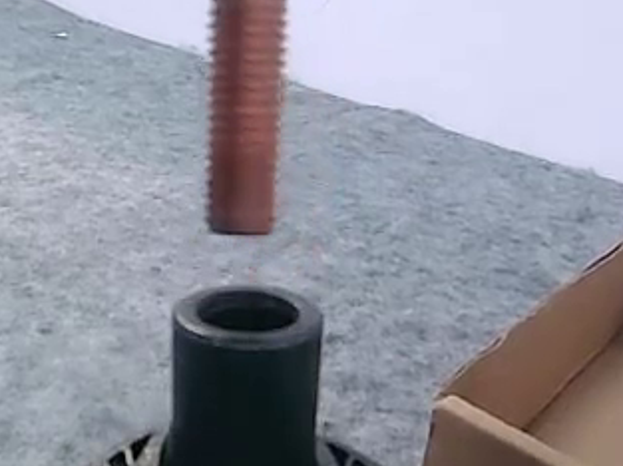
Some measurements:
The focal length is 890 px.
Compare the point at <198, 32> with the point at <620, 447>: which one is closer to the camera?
The point at <620, 447> is nearer.
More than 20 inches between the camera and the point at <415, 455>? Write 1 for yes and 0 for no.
0
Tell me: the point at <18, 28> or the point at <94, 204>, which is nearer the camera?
The point at <94, 204> is nearer the lens.
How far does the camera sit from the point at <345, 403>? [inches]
Somewhere near 10.0 inches.
